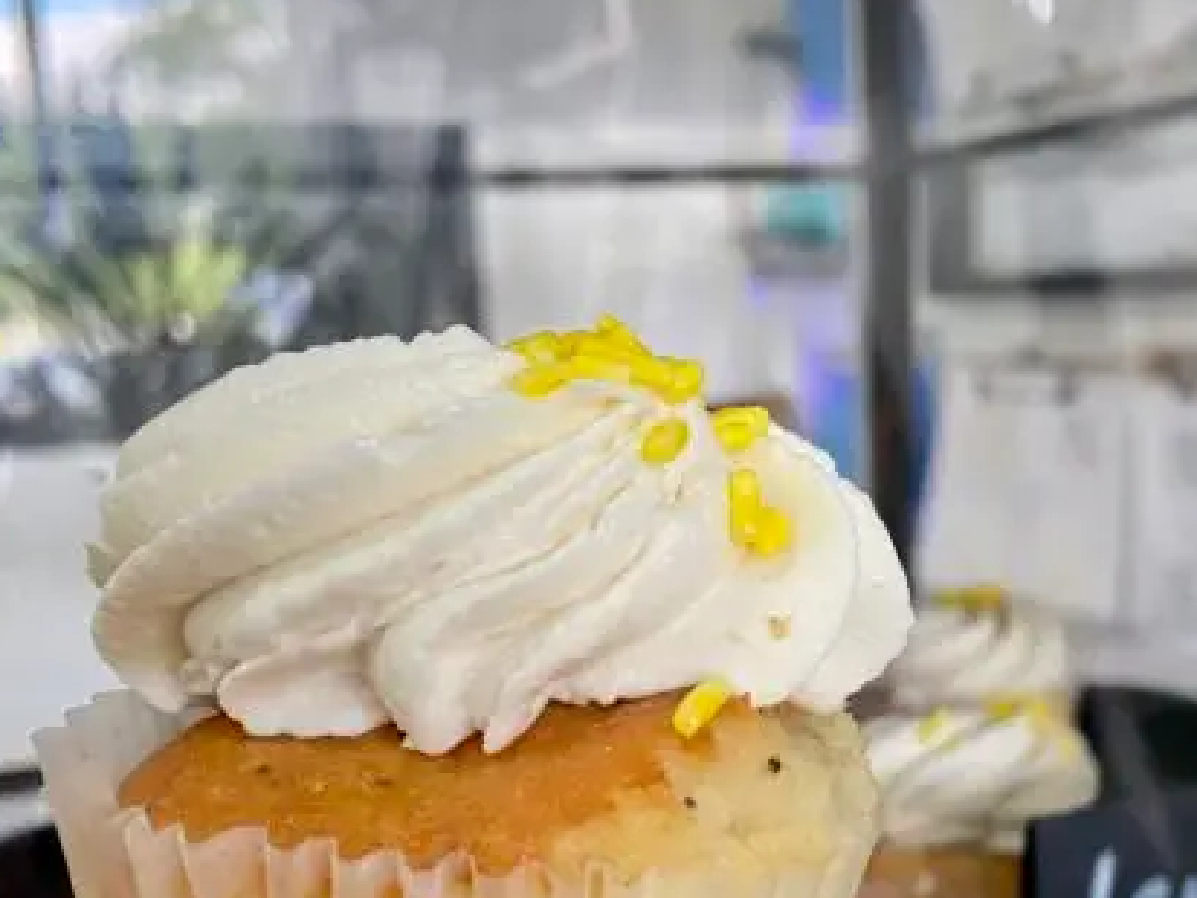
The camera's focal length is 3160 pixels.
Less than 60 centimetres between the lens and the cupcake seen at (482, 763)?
yes
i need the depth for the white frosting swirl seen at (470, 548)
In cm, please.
26.0
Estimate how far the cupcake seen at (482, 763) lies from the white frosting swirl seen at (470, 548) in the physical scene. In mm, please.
18
